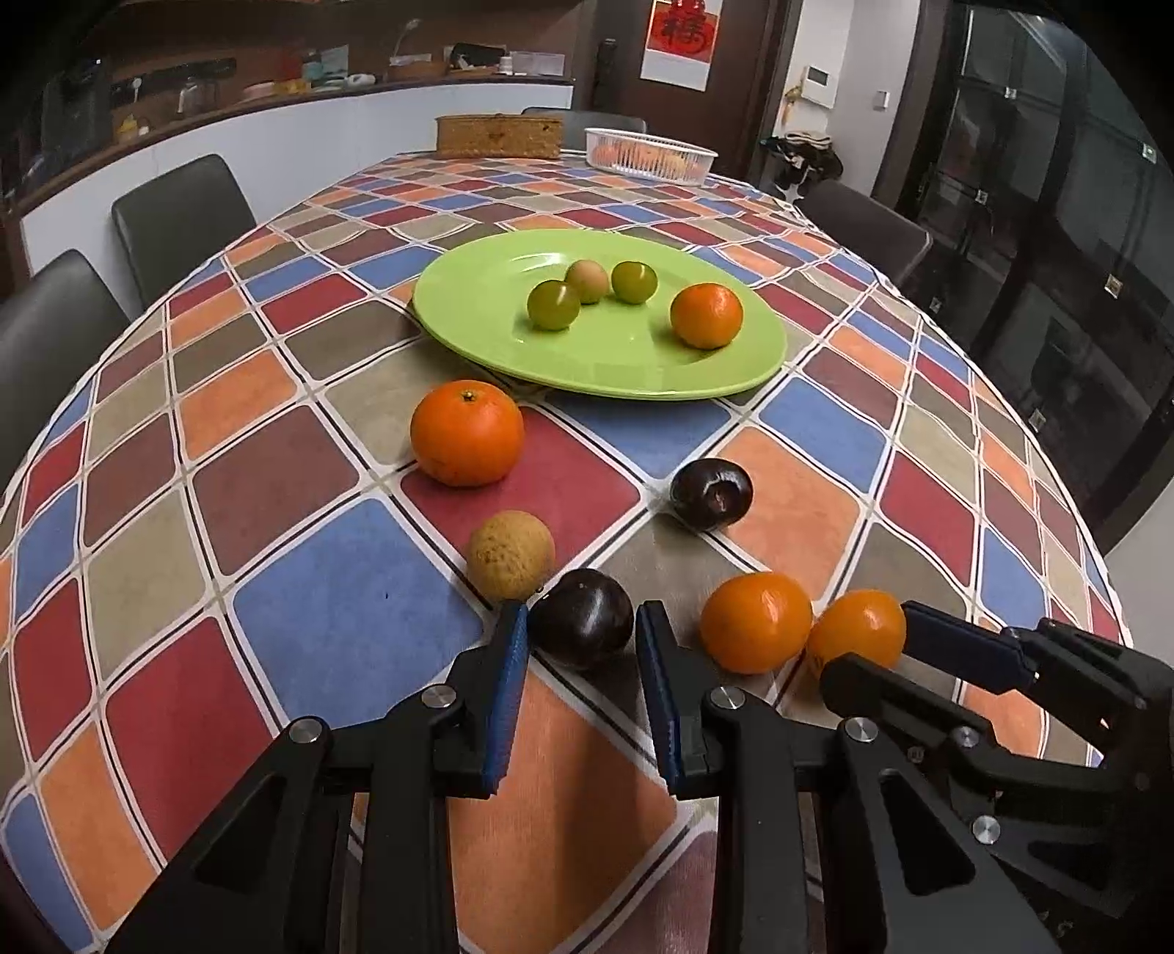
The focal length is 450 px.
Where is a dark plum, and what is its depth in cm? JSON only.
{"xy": [710, 494], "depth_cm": 14.7}
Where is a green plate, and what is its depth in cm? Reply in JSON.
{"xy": [632, 368], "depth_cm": 20.0}
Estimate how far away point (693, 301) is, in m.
0.215
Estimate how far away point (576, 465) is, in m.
0.174
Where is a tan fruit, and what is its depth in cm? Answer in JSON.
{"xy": [511, 555], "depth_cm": 12.1}
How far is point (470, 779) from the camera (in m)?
0.064
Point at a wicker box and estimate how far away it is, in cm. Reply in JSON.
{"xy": [501, 136], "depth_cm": 66.4}
